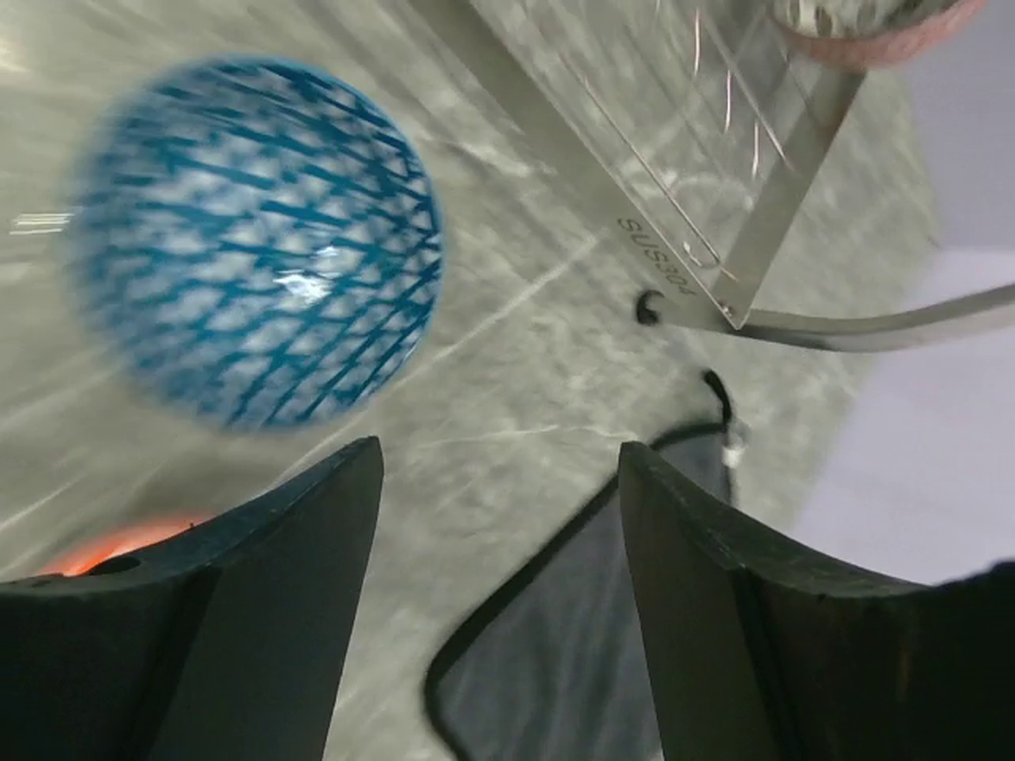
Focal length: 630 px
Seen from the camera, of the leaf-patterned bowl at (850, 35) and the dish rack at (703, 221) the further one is the dish rack.
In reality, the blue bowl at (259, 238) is 11.4 centimeters wide.
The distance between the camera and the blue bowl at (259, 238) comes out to 24.0 centimeters.
